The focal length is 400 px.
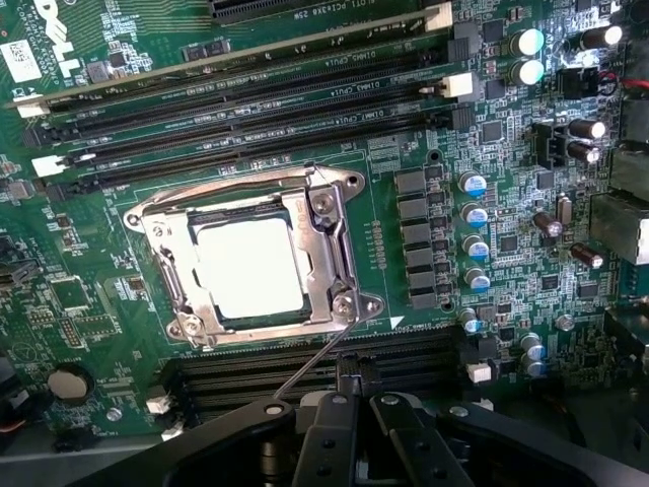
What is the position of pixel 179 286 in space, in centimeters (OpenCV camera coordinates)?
(-6.3, 1.7, 17.4)

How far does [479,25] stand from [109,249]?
6.74 inches

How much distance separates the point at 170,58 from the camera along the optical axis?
144 millimetres

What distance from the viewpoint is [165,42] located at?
0.467 feet

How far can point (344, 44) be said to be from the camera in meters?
0.13

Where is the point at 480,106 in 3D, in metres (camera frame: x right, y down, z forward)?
(0.056, -0.051, 0.143)

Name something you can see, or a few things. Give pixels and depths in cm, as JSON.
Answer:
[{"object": "socket", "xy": [330, 236], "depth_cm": 16.0}, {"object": "motherboard", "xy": [113, 340], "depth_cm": 19.5}, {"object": "cpu", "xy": [248, 266], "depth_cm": 16.5}]

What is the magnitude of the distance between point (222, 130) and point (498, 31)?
103 mm

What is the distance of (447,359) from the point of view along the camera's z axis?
18.0 cm

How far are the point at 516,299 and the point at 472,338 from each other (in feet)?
0.09

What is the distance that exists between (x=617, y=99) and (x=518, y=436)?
0.12 meters

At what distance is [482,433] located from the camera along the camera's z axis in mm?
91

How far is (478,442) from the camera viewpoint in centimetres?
9.1

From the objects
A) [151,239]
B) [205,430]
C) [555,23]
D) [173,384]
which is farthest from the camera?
[173,384]

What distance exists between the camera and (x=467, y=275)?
167 millimetres

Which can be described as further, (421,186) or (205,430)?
(421,186)

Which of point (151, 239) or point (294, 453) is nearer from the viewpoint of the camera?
point (294, 453)

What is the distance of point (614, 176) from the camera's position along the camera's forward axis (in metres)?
0.15
